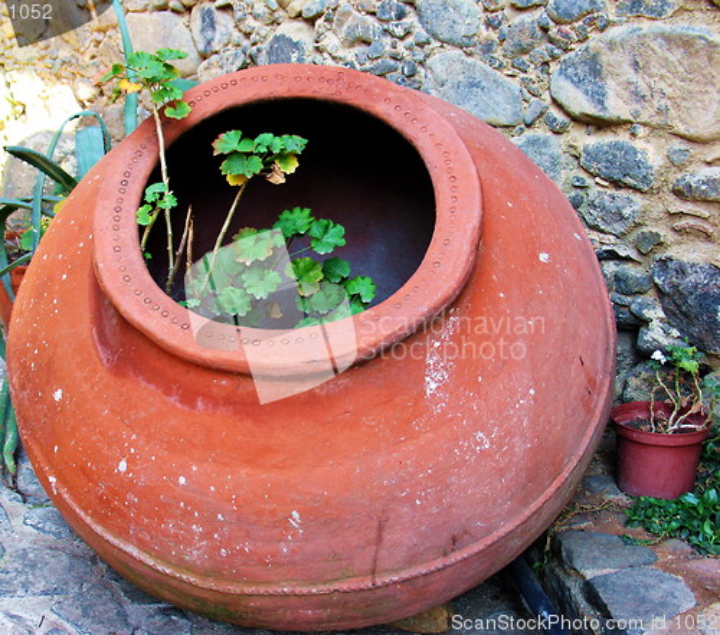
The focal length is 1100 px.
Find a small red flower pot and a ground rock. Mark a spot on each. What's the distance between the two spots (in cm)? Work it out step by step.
Small red flower pot: pixel (654, 454), depth ≈ 202.5 cm
Ground rock: pixel (645, 602), depth ≈ 172.1 cm
Offset across the image ≈ 21.7 cm
Depth offset = 202.5 − 172.1 = 30.4 cm
Total distance = √(offset across the image² + depth offset²) = √(21.7² + 30.4²) = 37.4 cm
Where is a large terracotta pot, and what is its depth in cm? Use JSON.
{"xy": [359, 437], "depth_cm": 154.5}
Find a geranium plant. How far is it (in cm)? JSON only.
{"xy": [249, 248], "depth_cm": 181.0}
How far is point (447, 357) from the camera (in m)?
1.58
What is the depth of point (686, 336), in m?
2.16
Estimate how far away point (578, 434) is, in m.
1.66
